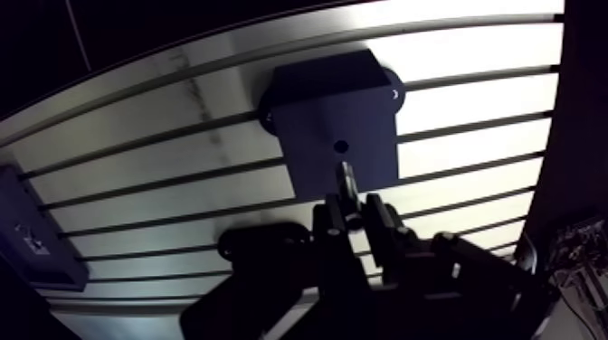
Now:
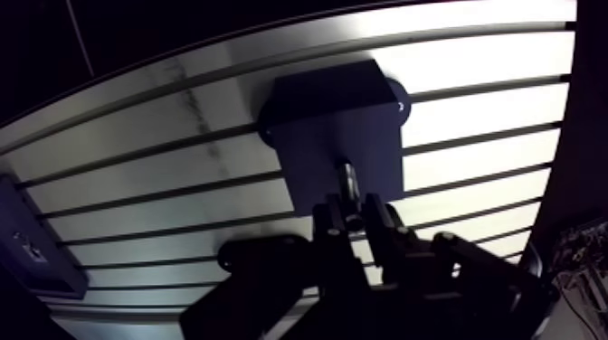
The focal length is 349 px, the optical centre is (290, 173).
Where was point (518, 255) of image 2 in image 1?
[513, 246]
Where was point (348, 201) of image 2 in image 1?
moved
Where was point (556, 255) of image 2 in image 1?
[553, 253]
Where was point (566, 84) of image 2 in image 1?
[556, 74]
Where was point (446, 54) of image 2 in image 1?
[438, 44]
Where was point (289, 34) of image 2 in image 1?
[289, 25]
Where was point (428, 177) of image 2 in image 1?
[423, 164]
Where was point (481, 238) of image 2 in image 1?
[477, 227]
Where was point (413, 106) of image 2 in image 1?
[407, 94]
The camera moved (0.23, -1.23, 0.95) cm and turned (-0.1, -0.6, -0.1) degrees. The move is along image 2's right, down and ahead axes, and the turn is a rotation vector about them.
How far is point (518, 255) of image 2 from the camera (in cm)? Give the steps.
Match in image 1: (513, 246)
Lens distortion: too large to triangulate
Depth by eye ≈ 38.4 cm
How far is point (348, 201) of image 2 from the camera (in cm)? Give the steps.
Match in image 1: it moved, so can't triangulate
Depth by eye ≈ 17.9 cm
